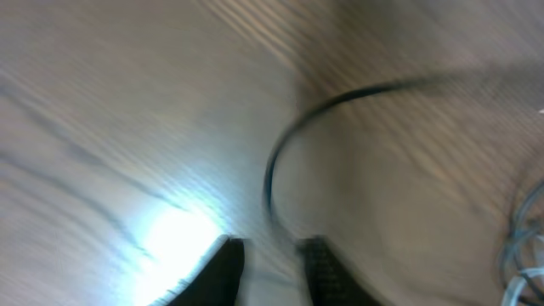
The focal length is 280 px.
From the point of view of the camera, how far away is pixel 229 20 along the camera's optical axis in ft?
0.942

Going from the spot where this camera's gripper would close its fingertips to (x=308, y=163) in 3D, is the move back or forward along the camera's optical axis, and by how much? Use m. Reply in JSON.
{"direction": "forward", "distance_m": 0.205}

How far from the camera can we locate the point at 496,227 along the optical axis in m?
0.319

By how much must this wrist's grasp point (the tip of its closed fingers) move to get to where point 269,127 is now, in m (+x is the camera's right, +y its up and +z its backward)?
(-0.004, 0.061, -0.201)

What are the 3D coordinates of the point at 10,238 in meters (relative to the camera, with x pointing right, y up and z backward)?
(-0.276, -0.089, -0.286)

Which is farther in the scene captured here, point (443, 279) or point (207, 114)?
point (443, 279)

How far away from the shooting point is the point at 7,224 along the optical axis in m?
0.285

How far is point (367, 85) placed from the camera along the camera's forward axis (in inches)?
11.80

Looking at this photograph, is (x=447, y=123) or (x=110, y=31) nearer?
(x=110, y=31)

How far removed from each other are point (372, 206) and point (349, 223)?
0.032 meters

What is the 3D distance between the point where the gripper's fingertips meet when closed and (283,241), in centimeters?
21.8

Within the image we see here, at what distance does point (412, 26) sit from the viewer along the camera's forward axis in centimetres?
29.9

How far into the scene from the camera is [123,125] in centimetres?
28.6

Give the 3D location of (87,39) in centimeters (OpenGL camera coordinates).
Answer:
(-19.0, 11.7, -27.9)

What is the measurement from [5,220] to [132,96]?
18.5cm

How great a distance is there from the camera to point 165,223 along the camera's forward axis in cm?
29.5

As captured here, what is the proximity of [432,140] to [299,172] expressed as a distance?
15.4cm

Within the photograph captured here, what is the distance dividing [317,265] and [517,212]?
36.9 centimetres

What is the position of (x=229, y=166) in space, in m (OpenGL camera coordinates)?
(-0.047, -0.013, -0.296)

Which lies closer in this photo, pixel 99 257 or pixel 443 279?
pixel 99 257

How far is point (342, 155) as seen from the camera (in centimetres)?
30.2

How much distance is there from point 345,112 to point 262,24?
12.9 cm

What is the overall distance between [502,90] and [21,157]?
52.6 centimetres

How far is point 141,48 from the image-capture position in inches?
11.14

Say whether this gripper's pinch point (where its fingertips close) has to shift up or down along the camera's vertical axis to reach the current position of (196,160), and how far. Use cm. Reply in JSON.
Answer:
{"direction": "up", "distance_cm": 2.7}
